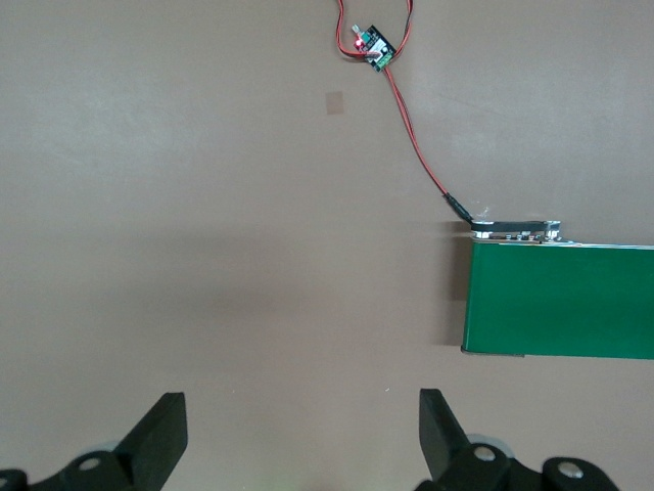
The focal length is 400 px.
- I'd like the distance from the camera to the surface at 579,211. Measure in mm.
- 550 mm.
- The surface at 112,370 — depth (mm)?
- 649 mm.
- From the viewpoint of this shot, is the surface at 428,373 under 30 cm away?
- No.
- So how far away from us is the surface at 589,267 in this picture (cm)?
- 49.7 cm.
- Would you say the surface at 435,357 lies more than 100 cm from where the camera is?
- No.
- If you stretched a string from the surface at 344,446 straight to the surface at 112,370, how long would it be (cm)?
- 40.3 cm.
